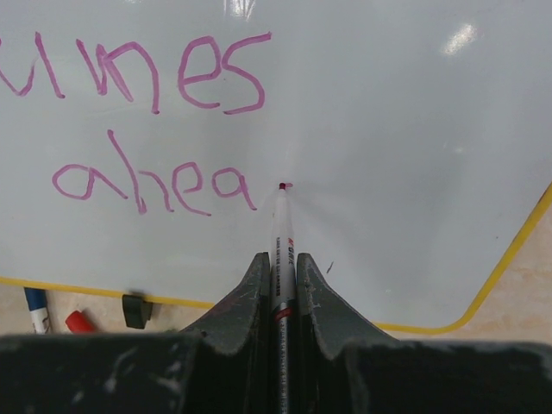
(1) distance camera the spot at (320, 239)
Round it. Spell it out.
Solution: Nine inches.
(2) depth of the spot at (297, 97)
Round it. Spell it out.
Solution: Seven inches.
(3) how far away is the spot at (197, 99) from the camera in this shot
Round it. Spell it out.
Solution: Seven inches.
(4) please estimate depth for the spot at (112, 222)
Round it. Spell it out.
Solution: Nine inches.
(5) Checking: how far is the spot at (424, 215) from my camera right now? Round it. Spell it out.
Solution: Eight inches.
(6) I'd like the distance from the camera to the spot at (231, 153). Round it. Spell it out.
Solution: Seven inches.
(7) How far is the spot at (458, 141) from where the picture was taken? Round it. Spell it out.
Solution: Seven inches.
